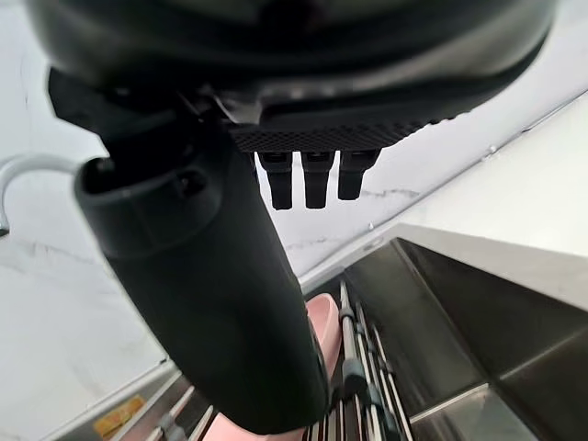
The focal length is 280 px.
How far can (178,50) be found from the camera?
1.63 inches

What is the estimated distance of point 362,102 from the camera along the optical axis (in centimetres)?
5.2

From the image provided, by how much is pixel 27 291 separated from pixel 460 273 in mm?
756

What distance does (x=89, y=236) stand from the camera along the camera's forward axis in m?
0.52

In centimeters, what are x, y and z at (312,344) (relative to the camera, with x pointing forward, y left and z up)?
(8.1, -0.4, -3.5)

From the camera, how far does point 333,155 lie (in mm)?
142

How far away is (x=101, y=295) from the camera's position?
52.5cm

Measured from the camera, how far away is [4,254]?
1.790 feet

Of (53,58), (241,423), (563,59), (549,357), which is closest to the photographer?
(53,58)

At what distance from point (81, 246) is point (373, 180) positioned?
549 mm

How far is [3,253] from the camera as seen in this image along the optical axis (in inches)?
21.47

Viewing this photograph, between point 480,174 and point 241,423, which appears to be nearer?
point 241,423

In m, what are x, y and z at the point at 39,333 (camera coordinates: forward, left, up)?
(0.552, 0.523, -0.217)

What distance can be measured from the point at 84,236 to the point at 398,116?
0.63m

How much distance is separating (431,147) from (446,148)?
2.3 cm

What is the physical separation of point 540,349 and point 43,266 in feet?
2.42

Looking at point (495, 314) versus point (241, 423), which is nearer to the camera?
point (241, 423)

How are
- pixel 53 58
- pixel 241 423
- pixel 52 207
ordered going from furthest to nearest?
pixel 52 207, pixel 241 423, pixel 53 58

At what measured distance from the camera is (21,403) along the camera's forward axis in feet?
1.89

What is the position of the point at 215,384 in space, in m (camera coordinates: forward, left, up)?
(0.066, 0.020, -0.038)

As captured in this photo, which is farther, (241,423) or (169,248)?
(241,423)

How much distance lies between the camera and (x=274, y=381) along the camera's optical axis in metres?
0.07

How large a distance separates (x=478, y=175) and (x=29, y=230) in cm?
80.6
